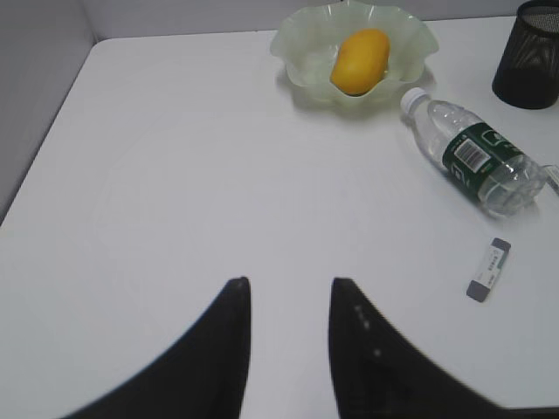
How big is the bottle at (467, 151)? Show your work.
True span: about 17.7 cm
Opposite edges: (402, 98), (530, 202)
Span in pixels = sqrt((530 - 402)^2 + (202 - 98)^2) = 165 px
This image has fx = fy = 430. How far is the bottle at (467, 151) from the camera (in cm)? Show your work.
Distance = focal length * true span / span in pixels = 430 * 17.7 / 165 = 46.1 cm
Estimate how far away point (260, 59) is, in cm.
63.2
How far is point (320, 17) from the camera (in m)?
0.616
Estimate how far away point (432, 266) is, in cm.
39.5
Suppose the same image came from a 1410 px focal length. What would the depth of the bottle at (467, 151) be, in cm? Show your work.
Distance = focal length * true span / span in pixels = 1410 * 17.7 / 165 = 151.3 cm
